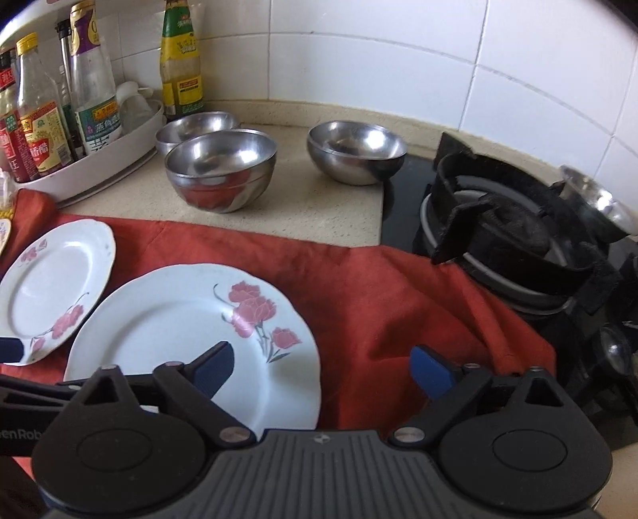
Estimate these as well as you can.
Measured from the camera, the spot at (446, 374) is 9.2 cm away.
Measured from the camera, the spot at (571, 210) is 25.7 cm away.
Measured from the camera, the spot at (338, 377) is 17.3 cm away.
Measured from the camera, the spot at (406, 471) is 4.5 cm away.
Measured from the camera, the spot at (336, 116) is 43.5 cm away.
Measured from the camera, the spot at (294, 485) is 4.3 cm away.
